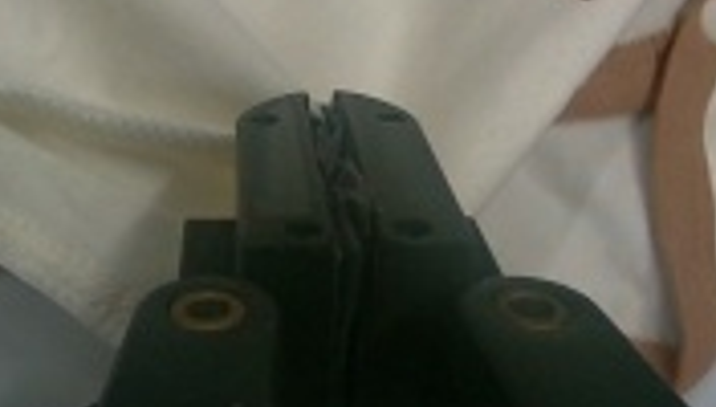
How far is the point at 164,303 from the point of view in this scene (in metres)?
0.07

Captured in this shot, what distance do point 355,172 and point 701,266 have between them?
0.08 meters

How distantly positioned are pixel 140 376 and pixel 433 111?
0.283 feet

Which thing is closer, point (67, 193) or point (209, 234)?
point (209, 234)

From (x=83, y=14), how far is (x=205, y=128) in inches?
1.17

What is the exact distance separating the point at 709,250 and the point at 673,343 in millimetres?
17

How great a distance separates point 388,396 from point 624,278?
0.247 ft

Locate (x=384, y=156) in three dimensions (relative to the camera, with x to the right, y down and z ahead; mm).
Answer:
(3, -5, 99)

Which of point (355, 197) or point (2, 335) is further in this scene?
point (2, 335)

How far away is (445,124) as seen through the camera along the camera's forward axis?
13.9 cm

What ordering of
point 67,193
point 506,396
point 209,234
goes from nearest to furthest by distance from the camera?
1. point 506,396
2. point 209,234
3. point 67,193

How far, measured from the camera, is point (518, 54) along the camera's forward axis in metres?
0.14

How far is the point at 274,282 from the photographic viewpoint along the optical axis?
81mm

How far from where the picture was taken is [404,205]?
0.09 meters

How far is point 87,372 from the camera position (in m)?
0.12

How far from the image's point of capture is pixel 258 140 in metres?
0.10

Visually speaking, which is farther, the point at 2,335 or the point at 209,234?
the point at 2,335

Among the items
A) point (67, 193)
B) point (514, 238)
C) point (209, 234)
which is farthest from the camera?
point (514, 238)

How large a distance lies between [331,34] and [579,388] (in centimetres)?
9.5

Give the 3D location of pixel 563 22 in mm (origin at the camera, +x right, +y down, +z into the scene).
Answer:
(33, -30, 149)

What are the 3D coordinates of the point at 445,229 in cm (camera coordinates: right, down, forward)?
(0.8, 0.2, 8.7)

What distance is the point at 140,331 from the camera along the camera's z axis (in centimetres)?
7.0

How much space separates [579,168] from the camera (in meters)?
0.15
